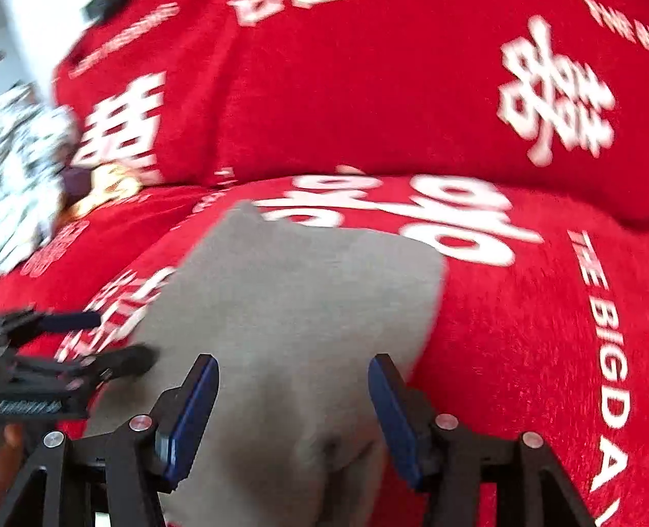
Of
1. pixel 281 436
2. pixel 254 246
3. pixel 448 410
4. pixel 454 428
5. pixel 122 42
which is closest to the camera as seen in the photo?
pixel 454 428

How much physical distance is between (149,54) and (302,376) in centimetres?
79.0

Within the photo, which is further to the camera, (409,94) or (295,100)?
(295,100)

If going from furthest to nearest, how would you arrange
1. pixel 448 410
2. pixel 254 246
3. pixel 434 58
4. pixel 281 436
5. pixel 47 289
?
pixel 47 289, pixel 434 58, pixel 254 246, pixel 448 410, pixel 281 436

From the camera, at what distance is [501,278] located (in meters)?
0.259

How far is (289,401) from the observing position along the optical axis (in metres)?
0.148

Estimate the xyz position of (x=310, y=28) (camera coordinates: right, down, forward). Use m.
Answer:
(-0.011, -0.369, 0.393)

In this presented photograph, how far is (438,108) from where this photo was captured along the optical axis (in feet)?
1.254

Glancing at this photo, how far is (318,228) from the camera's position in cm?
28.0

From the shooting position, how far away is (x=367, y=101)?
1.365 feet

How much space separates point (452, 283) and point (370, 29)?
1.224ft

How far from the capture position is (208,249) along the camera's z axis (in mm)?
268

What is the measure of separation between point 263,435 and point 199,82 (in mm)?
626

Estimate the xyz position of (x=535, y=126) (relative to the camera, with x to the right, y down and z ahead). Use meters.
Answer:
(0.296, -0.191, 0.333)

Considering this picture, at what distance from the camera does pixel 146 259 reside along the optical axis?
41.3 cm

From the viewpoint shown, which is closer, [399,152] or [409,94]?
[409,94]

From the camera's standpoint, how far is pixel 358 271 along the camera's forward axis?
222 mm

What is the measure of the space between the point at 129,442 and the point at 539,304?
0.290 meters

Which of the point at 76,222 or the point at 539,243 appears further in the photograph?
the point at 76,222

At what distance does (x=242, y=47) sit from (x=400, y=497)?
631mm

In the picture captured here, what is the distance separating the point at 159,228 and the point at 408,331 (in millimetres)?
518

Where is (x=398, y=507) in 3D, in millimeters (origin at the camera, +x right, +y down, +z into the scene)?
(47, 138, 137)

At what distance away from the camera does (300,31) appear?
0.401m
